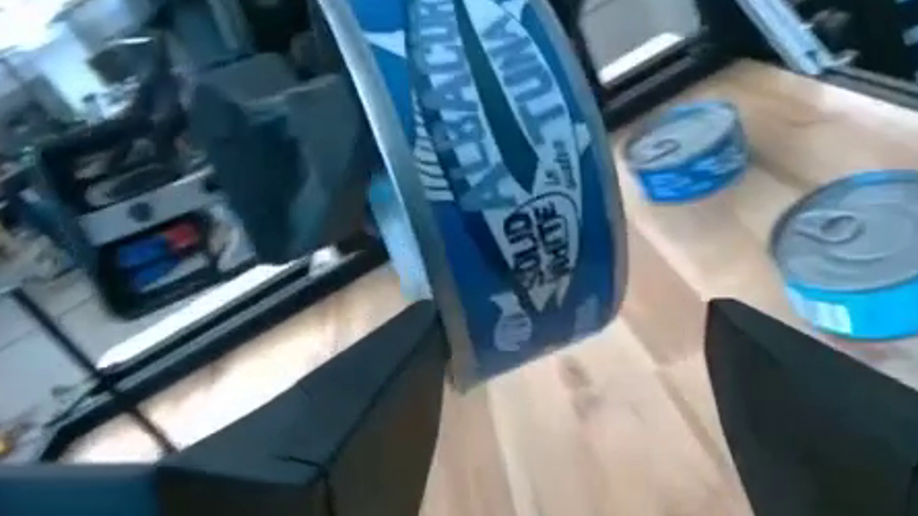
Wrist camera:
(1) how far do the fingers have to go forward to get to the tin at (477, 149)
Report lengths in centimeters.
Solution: 1 cm
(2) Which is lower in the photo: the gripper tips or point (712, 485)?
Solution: point (712, 485)
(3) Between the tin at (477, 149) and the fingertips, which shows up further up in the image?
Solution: the tin at (477, 149)
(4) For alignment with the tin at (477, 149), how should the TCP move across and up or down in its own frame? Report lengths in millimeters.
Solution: left 18 mm; up 28 mm
